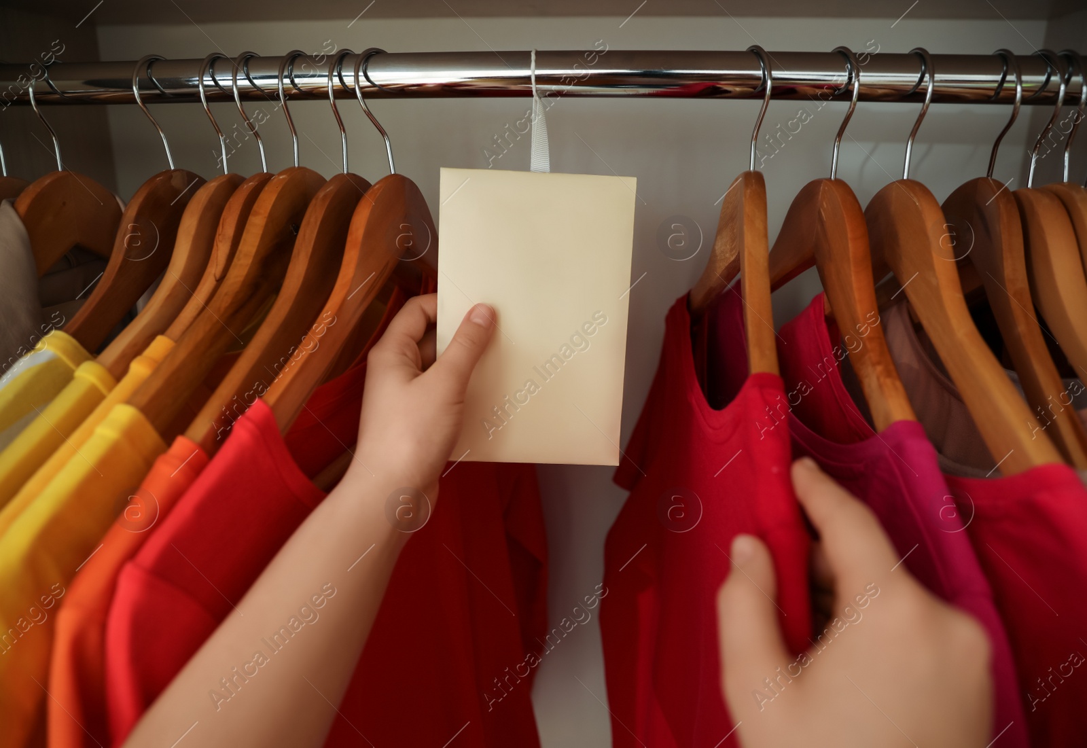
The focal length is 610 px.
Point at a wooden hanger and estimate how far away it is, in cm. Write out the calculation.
Location: (949, 313)
Edges: (916, 49), (1021, 470)
Size in pixels = sqrt((1021 - 916)^2 + (470 - 49)^2) = 434 px
Actual size: about 25.5 cm
Distance = focal length * actual size / size in pixels = 610 * 25.5 / 434 = 35.8 cm
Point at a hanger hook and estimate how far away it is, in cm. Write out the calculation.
Location: (1056, 109)
Edges: (1032, 186), (1058, 57)
Size in pixels = sqrt((1058 - 1032)^2 + (186 - 57)^2) = 132 px
Actual size: about 9.0 cm
Distance = focal length * actual size / size in pixels = 610 * 9.0 / 132 = 41.6 cm
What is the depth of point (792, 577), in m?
0.304
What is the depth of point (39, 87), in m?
0.471
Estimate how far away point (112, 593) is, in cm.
30.2
